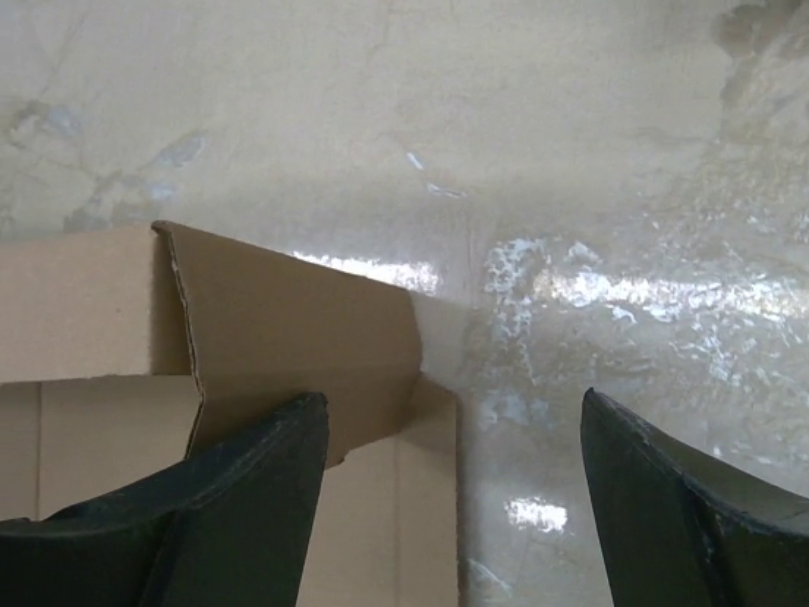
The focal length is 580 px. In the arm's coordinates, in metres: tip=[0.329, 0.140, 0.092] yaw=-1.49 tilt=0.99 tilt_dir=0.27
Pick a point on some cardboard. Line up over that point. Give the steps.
Cardboard: at (132, 343)
Going straight down, the gripper lands at: (508, 397)
Error right in the picture ≈ -0.044 m
Error up in the picture ≈ 0.012 m
Picture right, in the arm's axes = (cos(yaw), sin(yaw)) = (cos(-1.49), sin(-1.49)) = (0.081, -0.997)
Picture up, in the arm's axes = (-sin(yaw), cos(yaw)) = (0.997, 0.081)
Move = error right * picture right + error up * picture up = -0.044 * (0.081, -0.997) + 0.012 * (0.997, 0.081) = (0.008, 0.045) m
Goal = tip + move = (0.329, 0.140) + (0.008, 0.045) = (0.337, 0.185) m
Length of the move = sqrt(0.008^2 + 0.045^2) = 0.046 m
Lined up before moving (within 0.02 m)? 0.046 >= 0.02, so no
